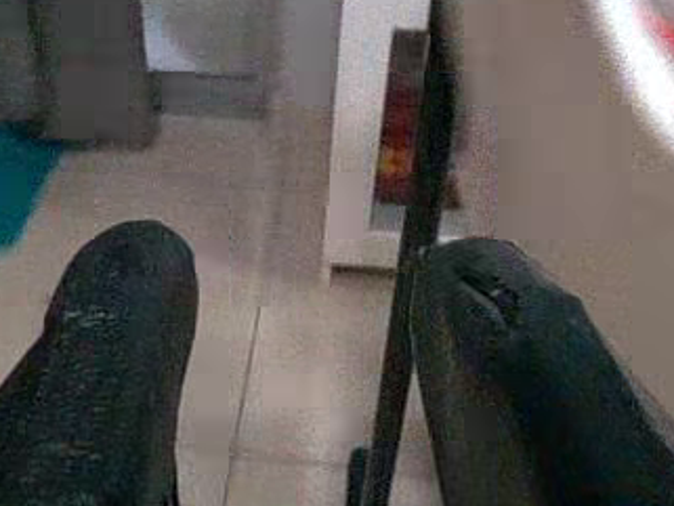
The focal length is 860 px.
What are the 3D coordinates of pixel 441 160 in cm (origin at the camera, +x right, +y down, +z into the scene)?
(6.1, -5.4, 51.4)

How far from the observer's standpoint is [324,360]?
3.548 feet

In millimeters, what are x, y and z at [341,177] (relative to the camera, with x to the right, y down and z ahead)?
(4, -91, 1043)

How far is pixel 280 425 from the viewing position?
100.6 cm

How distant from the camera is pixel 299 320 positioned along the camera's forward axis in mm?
1129

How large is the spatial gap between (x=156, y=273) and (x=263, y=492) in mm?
903

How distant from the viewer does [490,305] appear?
81mm

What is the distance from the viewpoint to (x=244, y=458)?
3.184 ft

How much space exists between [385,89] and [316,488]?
1.473 feet

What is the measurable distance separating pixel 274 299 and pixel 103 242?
1.074 m

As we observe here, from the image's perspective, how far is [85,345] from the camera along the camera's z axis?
0.069 metres

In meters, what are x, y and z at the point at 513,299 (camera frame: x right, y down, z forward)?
(0.016, 0.004, 0.081)

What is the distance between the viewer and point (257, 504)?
0.931 metres

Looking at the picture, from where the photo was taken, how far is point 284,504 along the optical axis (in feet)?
3.063

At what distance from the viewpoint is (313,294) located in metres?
1.163
